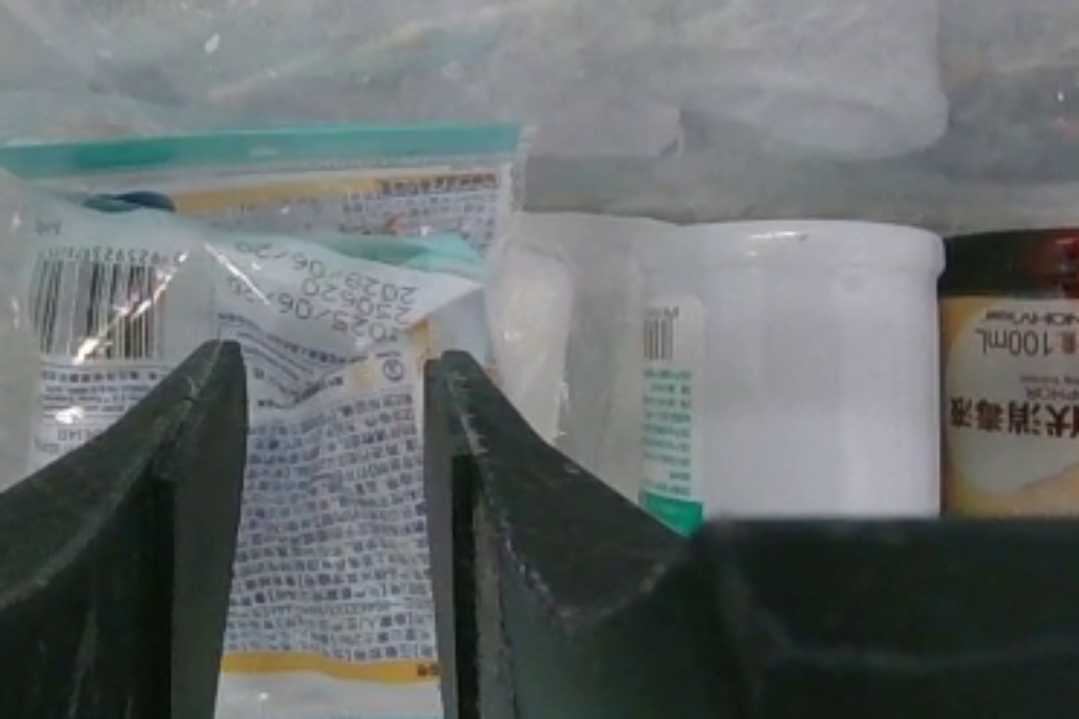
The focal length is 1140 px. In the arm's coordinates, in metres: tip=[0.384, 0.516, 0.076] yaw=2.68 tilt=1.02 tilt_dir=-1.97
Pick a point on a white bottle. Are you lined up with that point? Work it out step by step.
White bottle: at (784, 331)
Going straight down, the gripper lands at: (367, 360)
Error right in the image ≈ 0.060 m
Error up in the image ≈ 0.005 m
Image right, in the arm's axes = (cos(yaw), sin(yaw)) = (cos(2.68), sin(2.68)) = (-0.895, 0.445)
Image up, in the arm's axes = (-sin(yaw), cos(yaw)) = (-0.445, -0.895)
Move = error right × image right + error up × image up = 0.060 × (-0.895, 0.445) + 0.005 × (-0.445, -0.895) = (-0.056, 0.022) m
Goal = tip + move = (0.384, 0.516) + (-0.056, 0.022) = (0.328, 0.538) m
Length of the move = √((-0.056)² + 0.022²) = 0.060 m
Lined up (within 0.02 m)? 0.060 ≥ 0.02, so no
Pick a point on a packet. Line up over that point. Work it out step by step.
Packet: at (335, 250)
Going straight down, the gripper lands at: (367, 360)
Error right in the image ≈ -0.005 m
Error up in the image ≈ 0.017 m
Image right, in the arm's axes = (cos(yaw), sin(yaw)) = (cos(2.68), sin(2.68)) = (-0.895, 0.445)
Image up, in the arm's axes = (-sin(yaw), cos(yaw)) = (-0.445, -0.895)
Move = error right × image right + error up × image up = -0.005 × (-0.895, 0.445) + 0.017 × (-0.445, -0.895) = (-0.003, -0.017) m
Goal = tip + move = (0.384, 0.516) + (-0.003, -0.017) = (0.381, 0.499) m
Length of the move = √((-0.003)² + (-0.017)²) = 0.017 m
Already lined up (within 0.02 m)? 0.017 < 0.02, so yes
